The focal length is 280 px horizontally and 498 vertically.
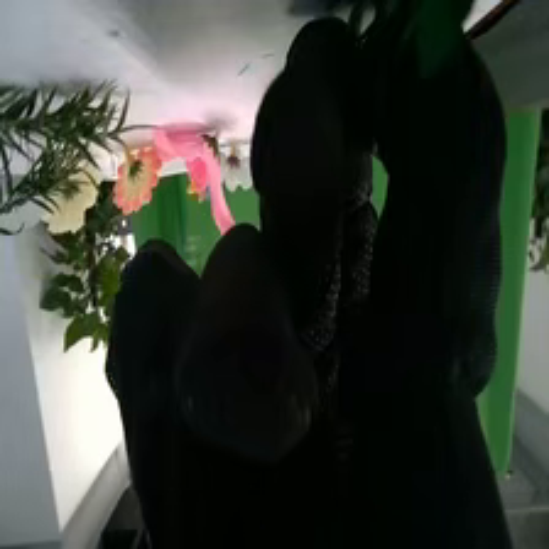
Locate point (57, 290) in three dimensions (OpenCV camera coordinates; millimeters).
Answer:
(-1952, 89, 2438)

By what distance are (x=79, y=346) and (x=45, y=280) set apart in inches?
19.52

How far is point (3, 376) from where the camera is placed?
219.6 cm

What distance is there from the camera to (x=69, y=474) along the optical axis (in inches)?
97.60

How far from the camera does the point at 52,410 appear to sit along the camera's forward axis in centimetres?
235.2

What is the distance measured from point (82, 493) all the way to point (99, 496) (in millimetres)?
221

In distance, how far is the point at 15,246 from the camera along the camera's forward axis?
2.134 meters

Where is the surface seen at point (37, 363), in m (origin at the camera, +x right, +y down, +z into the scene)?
(-1.960, 0.421, 2.248)

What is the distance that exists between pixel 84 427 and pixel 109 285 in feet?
2.671

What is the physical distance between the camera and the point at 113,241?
8.924ft

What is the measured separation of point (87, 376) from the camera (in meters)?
2.753

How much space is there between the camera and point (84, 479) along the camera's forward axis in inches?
104.02

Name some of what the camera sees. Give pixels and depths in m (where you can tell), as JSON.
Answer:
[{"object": "cream flower", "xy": [74, 204]}, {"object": "coral flower", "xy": [138, 180], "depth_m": 0.203}]

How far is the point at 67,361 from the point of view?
253.0 cm

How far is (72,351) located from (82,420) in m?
0.395
